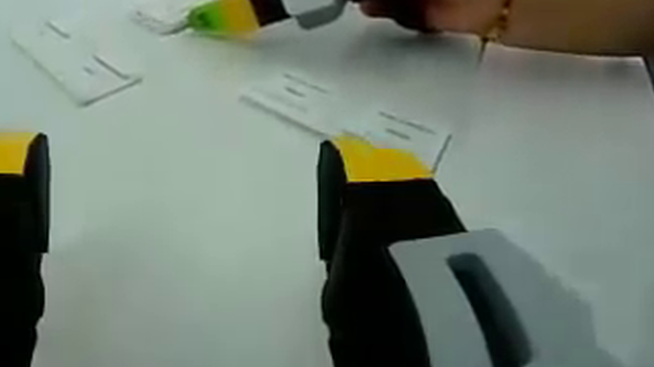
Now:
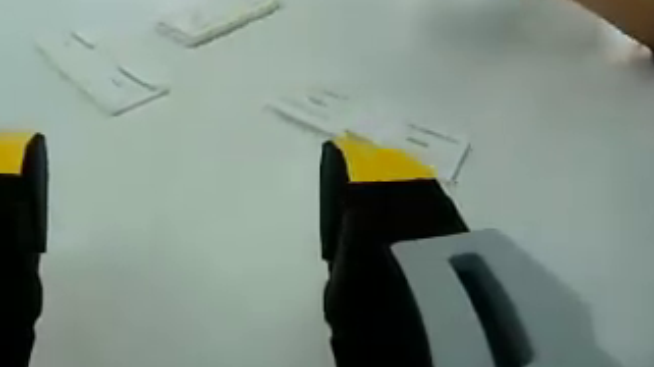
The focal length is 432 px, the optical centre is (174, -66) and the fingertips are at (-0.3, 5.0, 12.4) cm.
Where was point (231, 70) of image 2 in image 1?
[204, 59]
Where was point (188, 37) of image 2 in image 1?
[162, 25]
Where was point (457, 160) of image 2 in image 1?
[437, 151]
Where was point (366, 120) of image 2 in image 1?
[345, 111]
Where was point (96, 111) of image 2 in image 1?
[68, 100]
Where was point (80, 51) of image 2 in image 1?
[55, 41]
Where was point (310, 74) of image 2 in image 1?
[286, 64]
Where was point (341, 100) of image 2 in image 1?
[319, 91]
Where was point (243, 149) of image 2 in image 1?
[218, 140]
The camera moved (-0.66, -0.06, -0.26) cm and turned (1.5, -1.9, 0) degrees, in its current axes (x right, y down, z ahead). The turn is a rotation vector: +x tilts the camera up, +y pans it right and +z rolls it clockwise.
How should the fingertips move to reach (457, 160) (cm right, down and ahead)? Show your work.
Match in image 1: (437, 151)
Lens distortion: too large to triangulate
Depth by eye ≈ 15.4 cm
Right of the camera ≈ 13.7 cm
Down from the camera ≈ 10.9 cm
From the fingertips = (right, down, depth) - fingertips = (13.7, 10.9, 15.4) - (-0.3, 5.0, 12.4) = (14.0, 5.9, 3.0) cm
Between the fingers? no
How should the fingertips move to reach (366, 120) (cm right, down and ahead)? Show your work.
Match in image 1: (345, 111)
Lens distortion: too large to triangulate
Depth by eye ≈ 19.9 cm
Right of the camera ≈ 10.2 cm
Down from the camera ≈ 9.9 cm
From the fingertips = (right, down, depth) - fingertips = (10.2, 9.9, 19.9) - (-0.3, 5.0, 12.4) = (10.5, 4.9, 7.5) cm
Between the fingers? no
